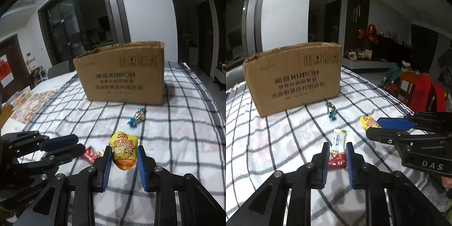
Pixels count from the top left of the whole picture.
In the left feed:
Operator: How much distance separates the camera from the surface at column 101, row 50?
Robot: The depth is 348 mm.
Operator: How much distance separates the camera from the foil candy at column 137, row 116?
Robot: The depth is 230 mm.
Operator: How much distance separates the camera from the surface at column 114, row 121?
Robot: The depth is 255 mm.
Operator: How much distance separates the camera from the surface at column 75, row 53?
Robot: The depth is 1585 mm.
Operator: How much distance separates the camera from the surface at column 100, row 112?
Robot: The depth is 294 mm.
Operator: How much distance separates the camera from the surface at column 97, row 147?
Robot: The depth is 209 mm.
